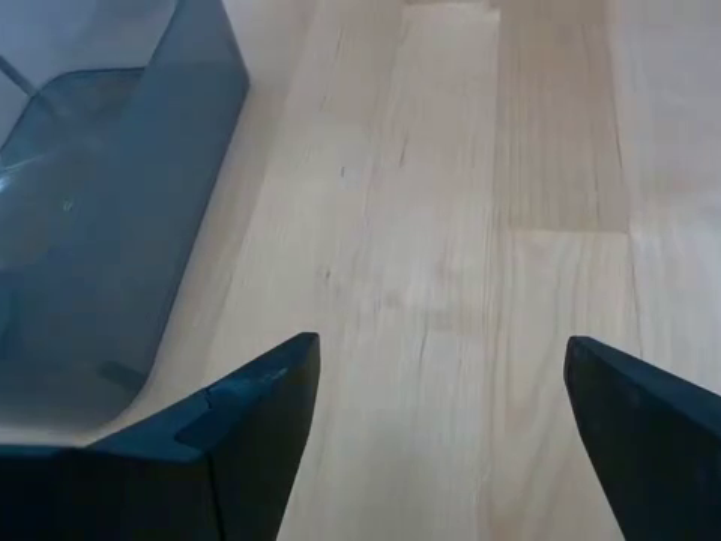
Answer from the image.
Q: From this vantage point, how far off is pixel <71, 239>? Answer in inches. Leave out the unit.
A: 5.3
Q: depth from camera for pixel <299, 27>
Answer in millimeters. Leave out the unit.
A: 250
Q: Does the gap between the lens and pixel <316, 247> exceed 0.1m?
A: yes
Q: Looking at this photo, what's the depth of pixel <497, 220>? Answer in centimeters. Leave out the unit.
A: 17.5
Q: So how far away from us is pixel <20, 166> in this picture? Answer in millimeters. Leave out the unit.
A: 236
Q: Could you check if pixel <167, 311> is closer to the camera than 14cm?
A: no
